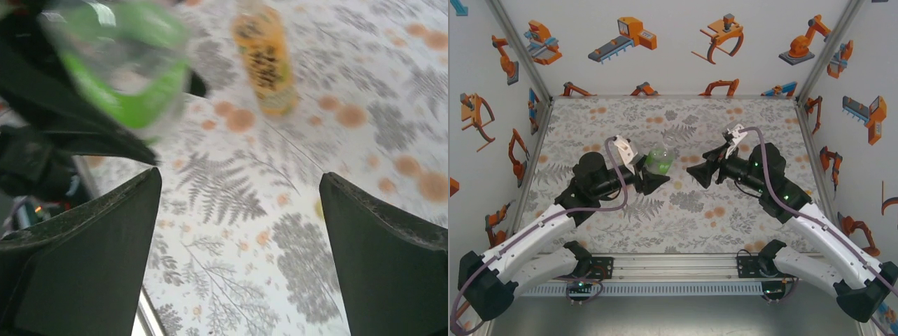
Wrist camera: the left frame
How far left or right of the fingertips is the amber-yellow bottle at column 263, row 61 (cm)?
2.5 centimetres to the right

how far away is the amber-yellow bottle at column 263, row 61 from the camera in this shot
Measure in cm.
40.6 centimetres

